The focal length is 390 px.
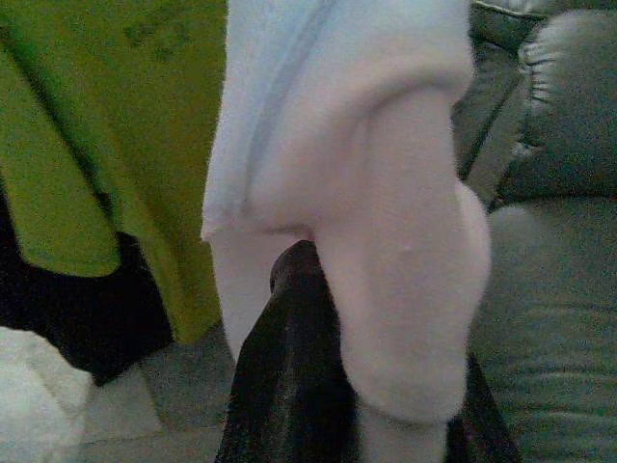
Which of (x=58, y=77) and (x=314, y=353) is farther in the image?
(x=58, y=77)

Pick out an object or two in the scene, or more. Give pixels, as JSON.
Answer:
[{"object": "white garment", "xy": [385, 194]}]

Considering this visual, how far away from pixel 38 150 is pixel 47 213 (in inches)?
2.10

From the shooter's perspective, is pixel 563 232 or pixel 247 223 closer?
pixel 247 223

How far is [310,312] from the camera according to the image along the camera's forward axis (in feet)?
0.201

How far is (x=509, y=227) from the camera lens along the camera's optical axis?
0.436 m

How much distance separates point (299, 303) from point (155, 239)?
0.364 metres

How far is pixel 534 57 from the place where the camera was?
0.439 metres

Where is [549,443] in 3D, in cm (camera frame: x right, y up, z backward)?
(20.2, -17.9, -31.9)

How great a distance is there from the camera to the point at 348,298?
2.27 inches

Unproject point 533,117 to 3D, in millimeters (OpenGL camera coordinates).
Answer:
(244, 119, -411)

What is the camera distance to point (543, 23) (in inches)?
18.09

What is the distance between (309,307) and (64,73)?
0.284m

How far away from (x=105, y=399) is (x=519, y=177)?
732mm

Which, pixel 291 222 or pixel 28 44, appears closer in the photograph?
pixel 291 222

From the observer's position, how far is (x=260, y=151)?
60mm

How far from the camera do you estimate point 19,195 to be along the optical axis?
0.280 m

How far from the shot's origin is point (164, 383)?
687mm
